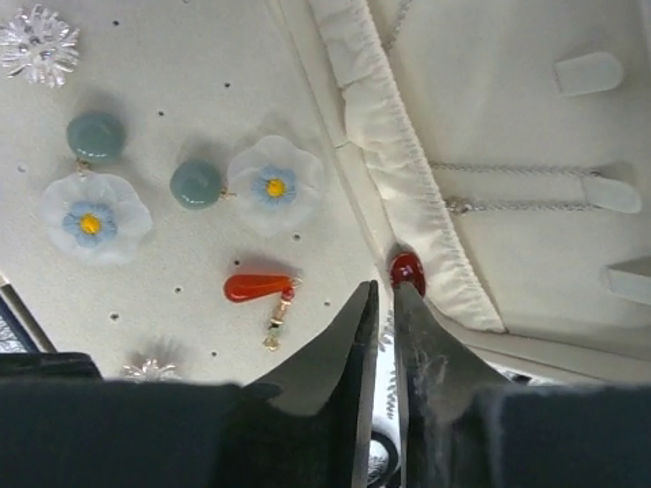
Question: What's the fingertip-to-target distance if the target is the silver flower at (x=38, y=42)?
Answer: 11.6 centimeters

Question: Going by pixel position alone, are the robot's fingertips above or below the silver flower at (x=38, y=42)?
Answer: below

